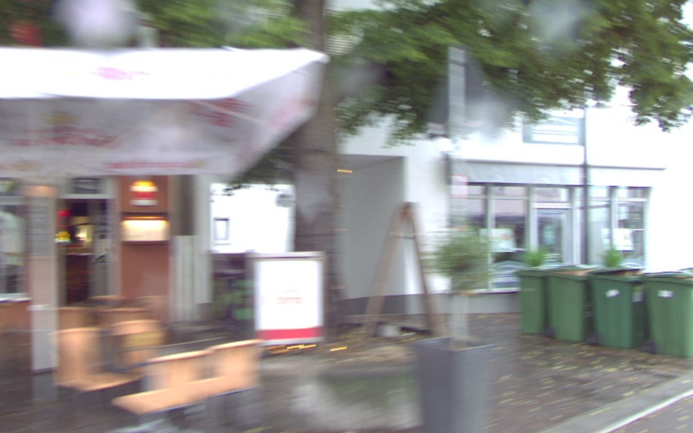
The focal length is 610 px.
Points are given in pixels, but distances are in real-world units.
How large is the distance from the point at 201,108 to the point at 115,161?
6.64ft

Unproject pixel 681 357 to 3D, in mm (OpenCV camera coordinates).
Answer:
(4195, 1753, 8604)

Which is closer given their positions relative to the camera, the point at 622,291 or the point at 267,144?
the point at 267,144

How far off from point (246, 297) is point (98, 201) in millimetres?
6629

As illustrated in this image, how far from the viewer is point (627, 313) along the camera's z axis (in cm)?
947

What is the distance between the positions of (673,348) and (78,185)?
893 centimetres

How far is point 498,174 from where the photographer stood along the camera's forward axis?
13.3m

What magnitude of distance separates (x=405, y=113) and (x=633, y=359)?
4.09 metres

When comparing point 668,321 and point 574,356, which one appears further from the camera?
point 668,321

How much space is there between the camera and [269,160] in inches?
266

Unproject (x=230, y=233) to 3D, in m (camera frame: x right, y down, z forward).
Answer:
(-4.58, 0.63, 23.82)

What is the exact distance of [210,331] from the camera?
6.91 m

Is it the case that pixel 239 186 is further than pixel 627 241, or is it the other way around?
pixel 627 241

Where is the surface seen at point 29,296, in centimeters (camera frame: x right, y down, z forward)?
(-505, 123, 907)

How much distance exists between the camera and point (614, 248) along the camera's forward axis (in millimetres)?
14493

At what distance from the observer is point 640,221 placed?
15.9 meters

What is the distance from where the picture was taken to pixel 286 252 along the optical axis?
5.31m

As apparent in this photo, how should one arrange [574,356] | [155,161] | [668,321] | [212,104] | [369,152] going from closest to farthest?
[212,104] → [155,161] → [574,356] → [668,321] → [369,152]

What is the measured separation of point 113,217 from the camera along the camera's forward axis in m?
9.59

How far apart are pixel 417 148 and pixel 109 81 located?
9732 mm

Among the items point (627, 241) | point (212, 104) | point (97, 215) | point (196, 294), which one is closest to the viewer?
point (212, 104)

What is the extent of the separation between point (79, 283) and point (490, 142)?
946cm

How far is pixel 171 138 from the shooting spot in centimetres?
698
